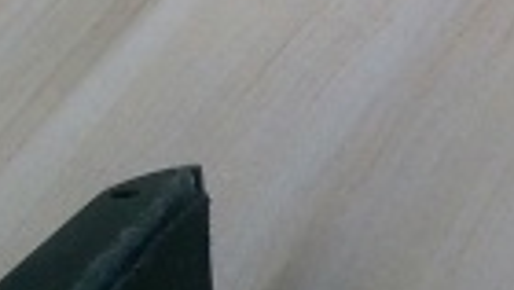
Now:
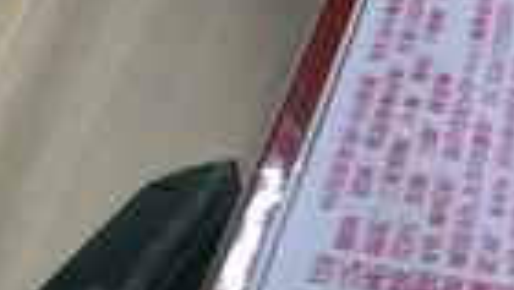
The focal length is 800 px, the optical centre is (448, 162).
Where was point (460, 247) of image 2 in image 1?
out of view
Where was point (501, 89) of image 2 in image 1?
out of view
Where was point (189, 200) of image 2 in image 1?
on the gripper
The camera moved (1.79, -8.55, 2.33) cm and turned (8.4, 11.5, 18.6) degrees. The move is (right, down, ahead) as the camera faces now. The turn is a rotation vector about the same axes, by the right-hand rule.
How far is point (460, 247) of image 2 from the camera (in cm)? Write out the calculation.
Same point in image 1: out of view, so can't triangulate
Depth by eye ≈ 7.4 cm
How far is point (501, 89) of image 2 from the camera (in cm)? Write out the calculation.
Same point in image 1: out of view, so can't triangulate
Depth by eye ≈ 8.7 cm
